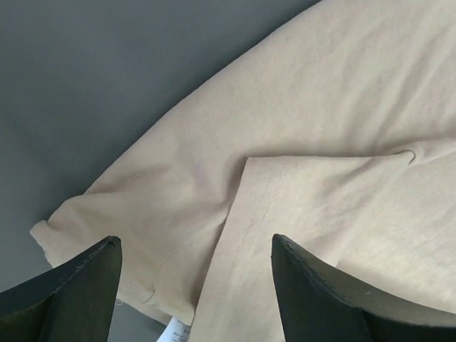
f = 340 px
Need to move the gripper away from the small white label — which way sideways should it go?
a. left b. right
b
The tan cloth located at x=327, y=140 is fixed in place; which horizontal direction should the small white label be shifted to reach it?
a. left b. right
b
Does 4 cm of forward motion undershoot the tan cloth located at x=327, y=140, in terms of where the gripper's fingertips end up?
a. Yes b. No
a
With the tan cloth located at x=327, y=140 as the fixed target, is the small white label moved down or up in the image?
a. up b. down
a
